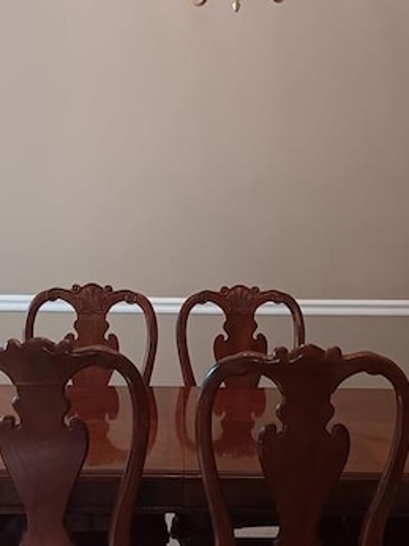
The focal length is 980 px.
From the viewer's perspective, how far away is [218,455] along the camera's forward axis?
2.20 metres

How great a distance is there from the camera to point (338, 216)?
13.7 ft

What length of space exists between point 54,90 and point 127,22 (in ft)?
1.32

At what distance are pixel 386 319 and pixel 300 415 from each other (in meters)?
2.40

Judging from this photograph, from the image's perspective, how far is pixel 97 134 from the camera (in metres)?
4.19

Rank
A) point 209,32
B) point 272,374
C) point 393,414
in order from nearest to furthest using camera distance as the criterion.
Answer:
point 272,374, point 393,414, point 209,32

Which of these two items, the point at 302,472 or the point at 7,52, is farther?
the point at 7,52

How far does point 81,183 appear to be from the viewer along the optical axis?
419 cm

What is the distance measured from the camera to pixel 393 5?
164 inches

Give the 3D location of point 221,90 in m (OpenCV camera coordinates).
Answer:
(0.07, -0.74, 4.17)

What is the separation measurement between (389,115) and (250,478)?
2505 millimetres

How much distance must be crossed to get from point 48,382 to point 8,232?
2386mm

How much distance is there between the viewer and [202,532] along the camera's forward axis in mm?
2407

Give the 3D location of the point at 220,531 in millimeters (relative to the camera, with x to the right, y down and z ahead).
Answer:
(32, 519, 1925)

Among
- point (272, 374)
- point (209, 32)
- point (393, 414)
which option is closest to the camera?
point (272, 374)

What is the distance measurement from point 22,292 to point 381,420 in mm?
2073

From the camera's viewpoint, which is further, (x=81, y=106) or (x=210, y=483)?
(x=81, y=106)

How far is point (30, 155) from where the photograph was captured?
4.20 m

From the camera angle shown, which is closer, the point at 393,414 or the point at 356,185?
the point at 393,414

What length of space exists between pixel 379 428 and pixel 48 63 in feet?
7.77

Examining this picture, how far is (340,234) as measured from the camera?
4.19m

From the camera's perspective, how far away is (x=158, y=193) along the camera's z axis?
4.19 m

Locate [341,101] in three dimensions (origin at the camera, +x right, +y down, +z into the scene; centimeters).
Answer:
(57, -70, 417)
